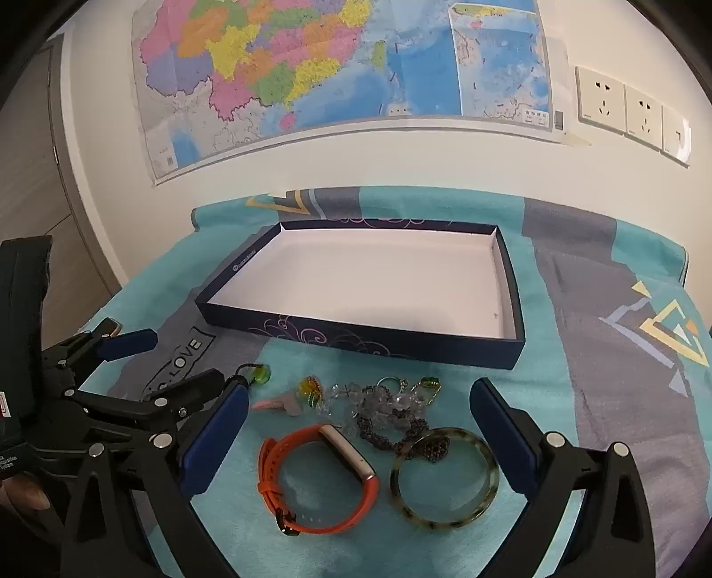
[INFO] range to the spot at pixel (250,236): 0.421 m
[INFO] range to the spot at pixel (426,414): 0.162 m
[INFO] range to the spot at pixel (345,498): 0.127 m
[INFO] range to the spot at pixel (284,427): 0.168 m
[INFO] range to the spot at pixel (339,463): 0.145 m
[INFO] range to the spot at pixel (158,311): 0.300 m
